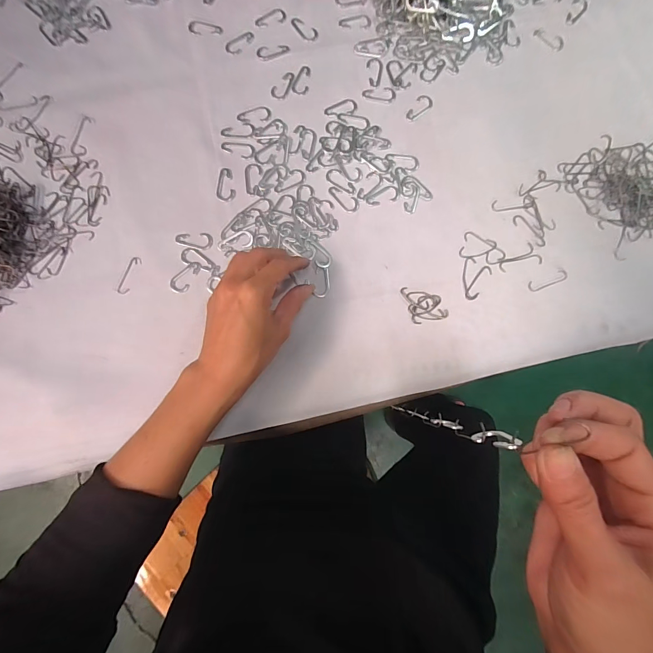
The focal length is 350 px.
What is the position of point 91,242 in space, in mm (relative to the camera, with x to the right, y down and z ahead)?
(-241, -86, 359)

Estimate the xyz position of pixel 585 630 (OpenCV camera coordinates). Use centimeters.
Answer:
(11.0, 12.9, 14.9)

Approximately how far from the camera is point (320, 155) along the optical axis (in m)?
0.379

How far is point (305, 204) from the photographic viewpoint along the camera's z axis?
36.9 centimetres

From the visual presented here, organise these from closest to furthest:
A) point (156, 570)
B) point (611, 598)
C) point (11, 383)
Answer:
1. point (611, 598)
2. point (11, 383)
3. point (156, 570)

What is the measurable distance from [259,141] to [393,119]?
149 millimetres

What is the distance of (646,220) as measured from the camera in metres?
0.372

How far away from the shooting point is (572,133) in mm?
393

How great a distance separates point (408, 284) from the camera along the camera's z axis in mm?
361

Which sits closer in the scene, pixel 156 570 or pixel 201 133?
pixel 201 133

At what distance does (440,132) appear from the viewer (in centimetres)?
38.9

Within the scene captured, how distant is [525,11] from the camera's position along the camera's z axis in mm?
409

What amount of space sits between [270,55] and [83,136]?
0.222m

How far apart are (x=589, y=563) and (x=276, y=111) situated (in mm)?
444

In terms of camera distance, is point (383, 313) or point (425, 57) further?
point (425, 57)

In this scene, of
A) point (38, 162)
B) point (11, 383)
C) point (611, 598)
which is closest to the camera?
point (611, 598)

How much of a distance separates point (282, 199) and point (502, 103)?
275 millimetres

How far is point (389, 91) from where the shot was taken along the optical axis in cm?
39.3

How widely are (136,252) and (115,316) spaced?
68mm

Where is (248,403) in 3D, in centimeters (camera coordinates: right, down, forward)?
(-7.5, 7.4, 33.8)

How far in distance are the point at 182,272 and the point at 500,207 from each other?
0.339 m

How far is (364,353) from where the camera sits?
347mm

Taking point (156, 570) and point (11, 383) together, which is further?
point (156, 570)
